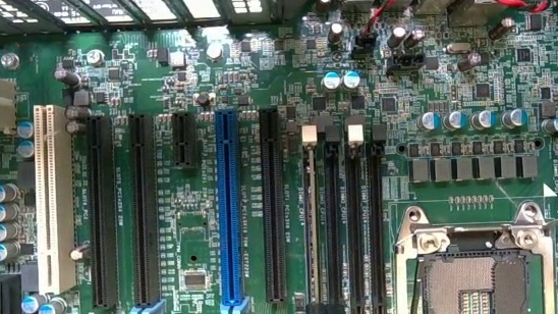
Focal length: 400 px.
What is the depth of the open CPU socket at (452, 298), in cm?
19.5
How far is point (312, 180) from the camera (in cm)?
18.9
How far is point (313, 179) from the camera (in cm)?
18.9
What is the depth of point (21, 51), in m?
0.194
